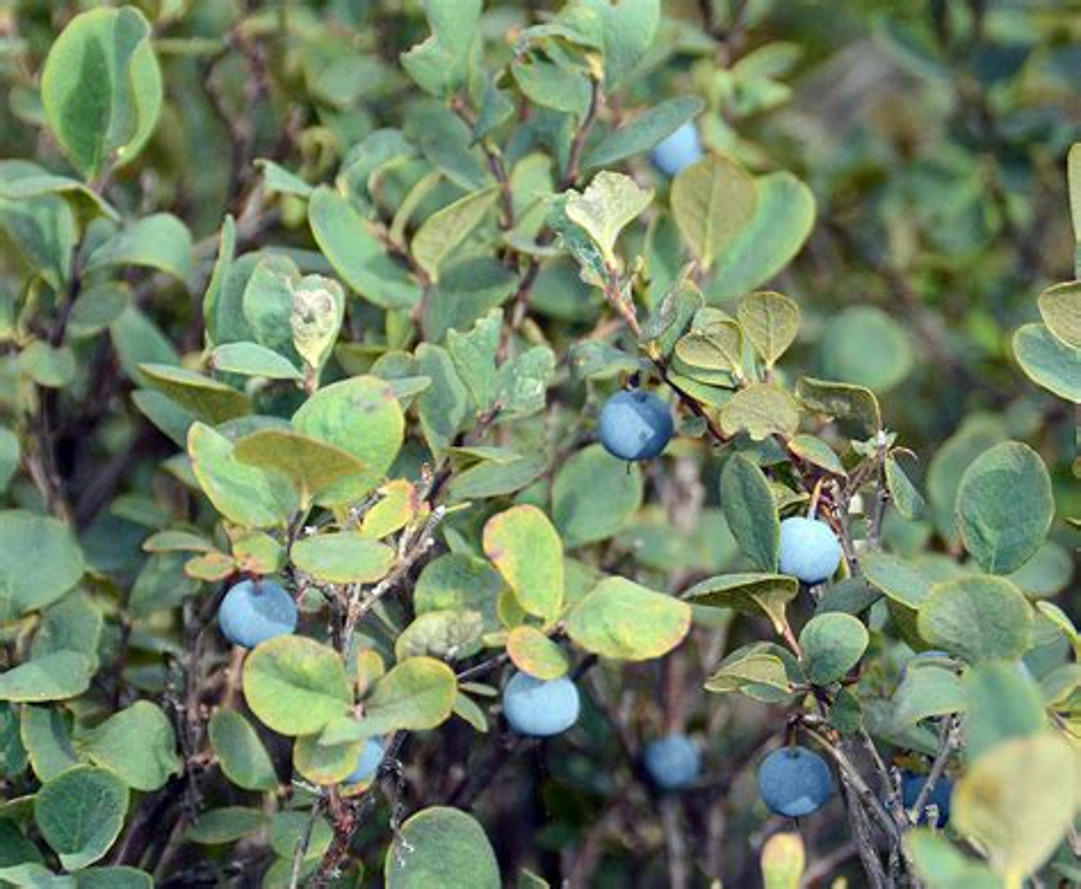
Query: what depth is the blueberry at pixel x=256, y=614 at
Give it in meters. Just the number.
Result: 0.260
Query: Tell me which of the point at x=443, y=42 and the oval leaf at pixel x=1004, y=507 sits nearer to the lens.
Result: oval leaf at pixel x=1004, y=507
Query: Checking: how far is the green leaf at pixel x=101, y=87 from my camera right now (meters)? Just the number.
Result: 0.309
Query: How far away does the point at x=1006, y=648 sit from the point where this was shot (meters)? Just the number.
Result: 0.240
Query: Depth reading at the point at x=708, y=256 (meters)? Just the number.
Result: 0.303
